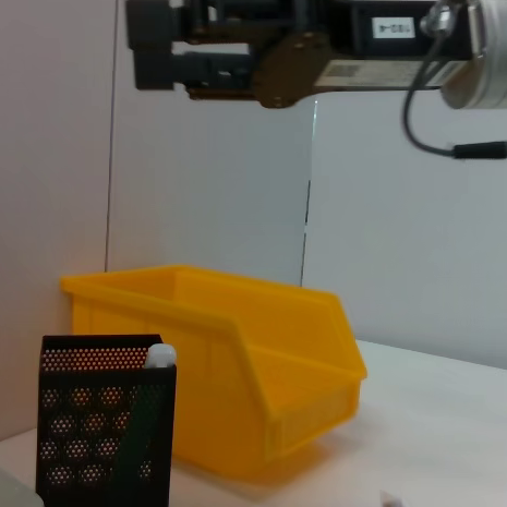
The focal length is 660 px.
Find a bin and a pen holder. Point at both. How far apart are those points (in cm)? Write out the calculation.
Bin: at (270, 365), depth ≈ 58.7 cm
Pen holder: at (104, 406), depth ≈ 35.6 cm
Gap across the image ≈ 8.6 cm
Depth gap = 58.7 − 35.6 = 23.1 cm
Straight-line distance = √(gap across the image² + depth gap²) = √(8.6² + 23.1²) = 24.6 cm
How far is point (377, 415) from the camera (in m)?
0.629
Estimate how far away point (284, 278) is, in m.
0.920
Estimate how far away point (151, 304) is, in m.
0.490
